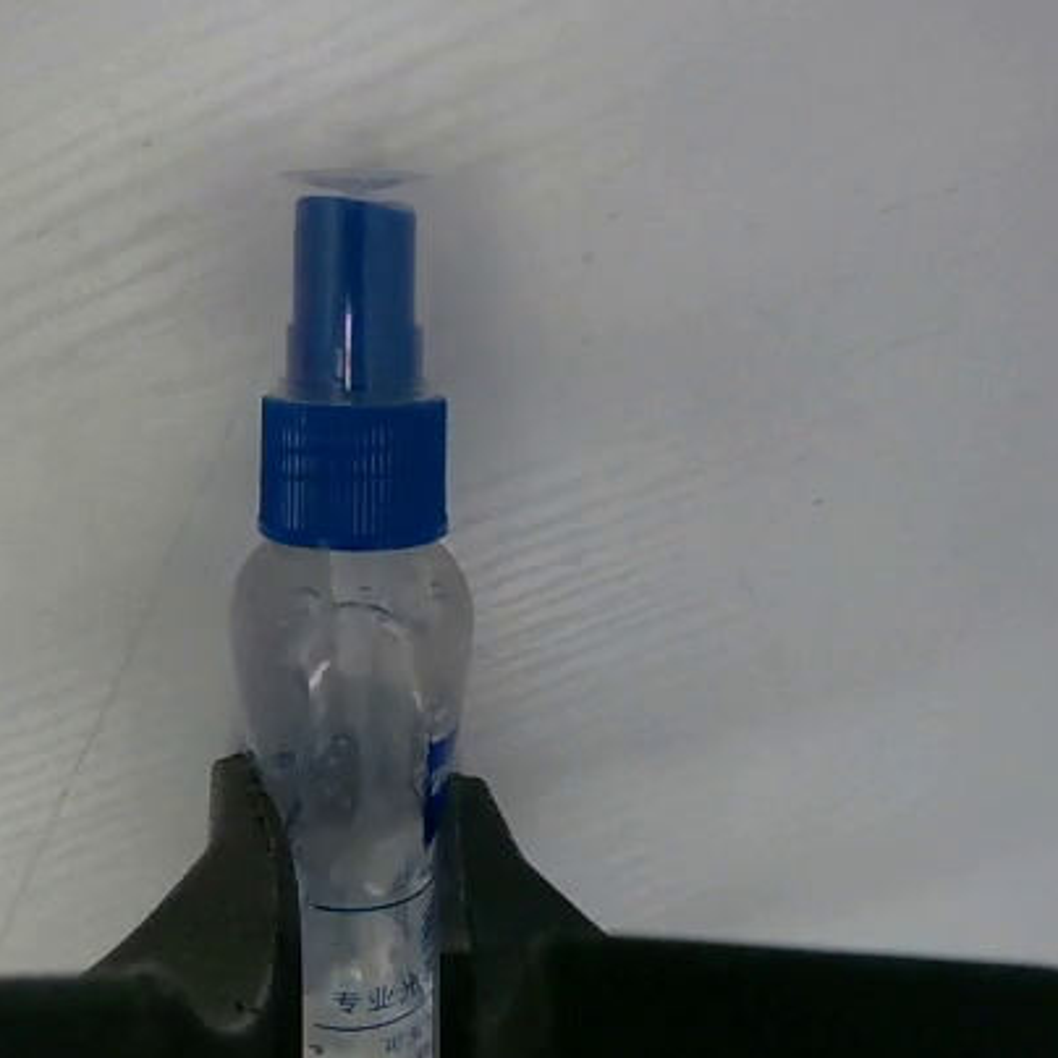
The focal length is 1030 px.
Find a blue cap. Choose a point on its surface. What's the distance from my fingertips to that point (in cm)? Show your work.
Where the fingertips would meet: at (371, 798), depth ≈ 14.9 cm
Blue cap: at (352, 433), depth ≈ 11.4 cm
Forward = object depth - fingertip depth = 11.4 - 14.9 = -3.5 cm
Right of the fingertips ≈ -0.2 cm
Down from the fingertips ≈ -4.6 cm
Distance = √(forward² + right² + down²) = √((-3.5)² + (-0.2)² + (-4.6)²) = 5.8 cm
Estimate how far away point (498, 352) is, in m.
0.13
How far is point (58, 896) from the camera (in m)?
0.16
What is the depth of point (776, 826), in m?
0.16
